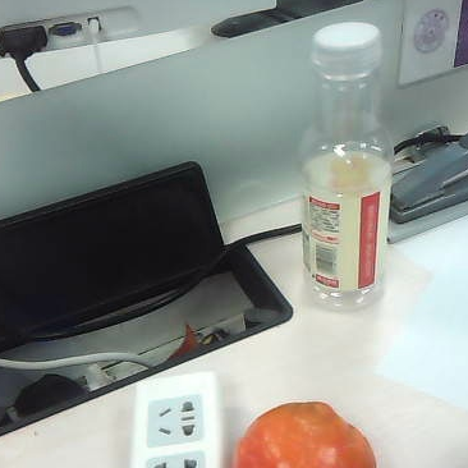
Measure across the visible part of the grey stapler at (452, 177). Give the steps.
Physical span ~ 5.2 cm
Endpoints: (441, 147), (462, 201)
Span in the image = sqrt((462 - 441)**2 + (201 - 147)**2) = 58 px
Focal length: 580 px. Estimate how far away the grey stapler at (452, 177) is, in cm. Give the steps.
Depth = focal length * physical span / span in the image = 580 * 5.2 / 58 = 52.0 cm
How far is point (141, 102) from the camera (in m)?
0.456
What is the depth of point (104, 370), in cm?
43.9
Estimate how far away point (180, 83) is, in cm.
45.9
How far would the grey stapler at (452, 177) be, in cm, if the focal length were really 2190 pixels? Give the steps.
Depth = focal length * physical span / span in the image = 2190 * 5.2 / 58 = 196.3 cm
